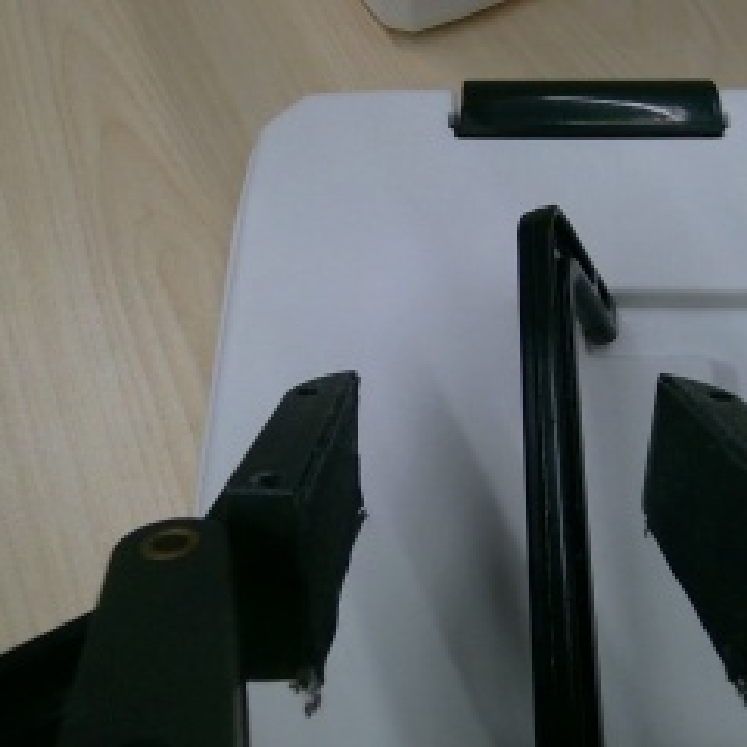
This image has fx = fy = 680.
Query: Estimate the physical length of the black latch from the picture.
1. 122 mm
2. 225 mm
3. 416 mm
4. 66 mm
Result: 4.
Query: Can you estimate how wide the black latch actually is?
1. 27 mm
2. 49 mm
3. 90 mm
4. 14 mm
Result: 4.
